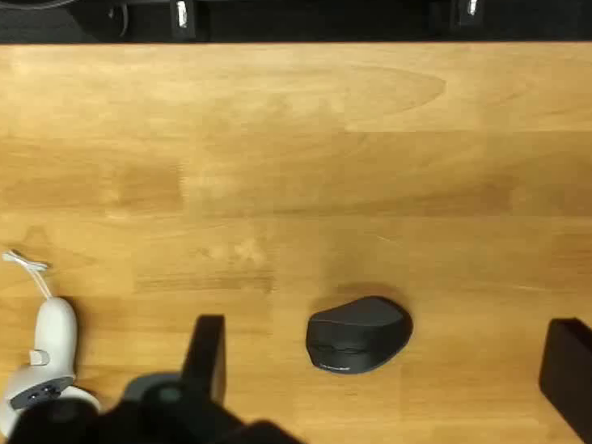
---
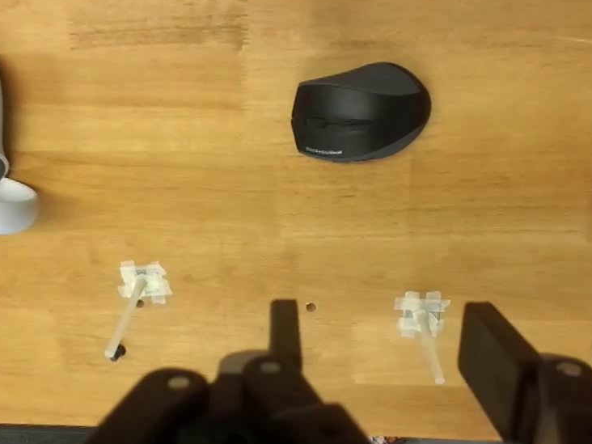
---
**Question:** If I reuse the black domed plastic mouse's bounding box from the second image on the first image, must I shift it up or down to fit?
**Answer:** Down

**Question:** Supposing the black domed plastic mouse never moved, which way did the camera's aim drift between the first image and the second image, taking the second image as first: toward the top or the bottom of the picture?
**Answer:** The top

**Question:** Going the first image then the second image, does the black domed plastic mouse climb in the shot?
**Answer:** Yes

